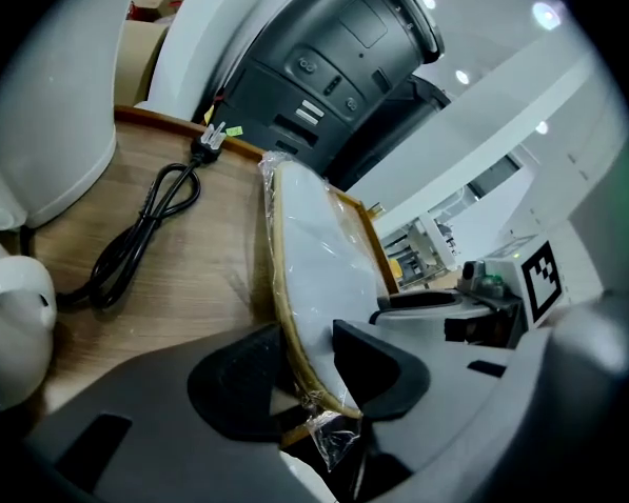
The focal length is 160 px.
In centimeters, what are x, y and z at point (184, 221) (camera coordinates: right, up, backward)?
(-10.3, 2.4, -10.4)

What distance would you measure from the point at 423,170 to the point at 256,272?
0.669 meters

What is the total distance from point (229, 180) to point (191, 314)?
0.133m

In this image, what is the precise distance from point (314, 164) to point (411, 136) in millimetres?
461

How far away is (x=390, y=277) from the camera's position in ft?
0.878

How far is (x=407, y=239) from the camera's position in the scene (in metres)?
1.057

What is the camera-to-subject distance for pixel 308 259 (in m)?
0.125

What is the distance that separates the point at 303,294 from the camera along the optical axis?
0.111m

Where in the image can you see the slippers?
(316, 246)

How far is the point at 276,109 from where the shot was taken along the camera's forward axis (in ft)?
1.434

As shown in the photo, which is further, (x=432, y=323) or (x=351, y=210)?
(x=351, y=210)

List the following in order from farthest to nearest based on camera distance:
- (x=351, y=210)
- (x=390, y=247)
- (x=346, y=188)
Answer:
(x=390, y=247), (x=346, y=188), (x=351, y=210)

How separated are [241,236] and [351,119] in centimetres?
71.3

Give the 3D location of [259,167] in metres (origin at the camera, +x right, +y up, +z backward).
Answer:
(-0.070, 0.108, -0.184)

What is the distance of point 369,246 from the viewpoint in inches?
11.30

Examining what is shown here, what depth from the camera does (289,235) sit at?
0.125 meters

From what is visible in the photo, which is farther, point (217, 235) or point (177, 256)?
point (217, 235)

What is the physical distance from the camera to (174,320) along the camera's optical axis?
0.076m
